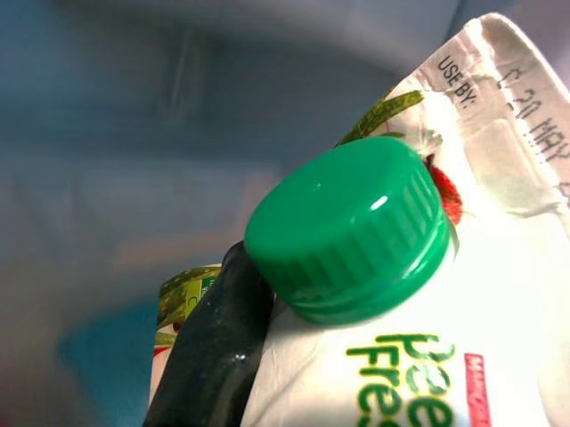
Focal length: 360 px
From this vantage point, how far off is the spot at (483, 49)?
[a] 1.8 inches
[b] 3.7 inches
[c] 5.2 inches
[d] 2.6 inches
d
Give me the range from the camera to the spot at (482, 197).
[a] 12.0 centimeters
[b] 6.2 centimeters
b
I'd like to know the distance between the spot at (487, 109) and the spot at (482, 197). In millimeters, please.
16 millimeters
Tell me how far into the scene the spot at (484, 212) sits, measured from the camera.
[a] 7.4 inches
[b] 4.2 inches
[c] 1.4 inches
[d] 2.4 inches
d
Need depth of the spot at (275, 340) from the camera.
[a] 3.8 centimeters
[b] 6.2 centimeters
b
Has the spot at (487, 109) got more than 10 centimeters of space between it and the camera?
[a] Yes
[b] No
b
